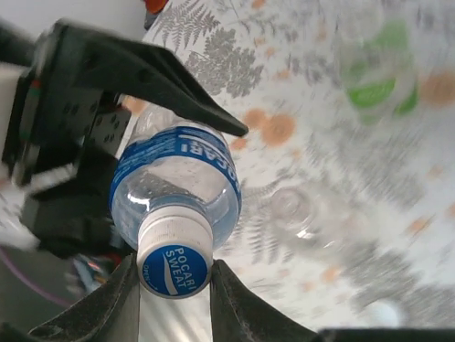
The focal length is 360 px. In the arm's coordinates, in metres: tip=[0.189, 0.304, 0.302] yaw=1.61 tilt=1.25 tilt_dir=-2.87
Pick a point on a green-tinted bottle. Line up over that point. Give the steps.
Green-tinted bottle: at (371, 77)
Where the gripper would land: (177, 264)
Offset right in the image ≈ 0.071 m
Offset up in the image ≈ 0.196 m
Image right, in the arm's axes = (cos(yaw), sin(yaw)) = (cos(1.61), sin(1.61)) = (-0.039, 0.999)
Image up, in the arm's axes = (-sin(yaw), cos(yaw)) = (-0.999, -0.039)
Move = offset right × image right + offset up × image up = 0.071 × (-0.039, 0.999) + 0.196 × (-0.999, -0.039) = (-0.199, 0.063) m
Goal = tip + move = (0.189, 0.304) + (-0.199, 0.063) = (-0.010, 0.367) m
Distance to move = √((-0.199)² + 0.063²) = 0.209 m
Lined up before moving (within 0.02 m)? 0.209 ≥ 0.02, so no
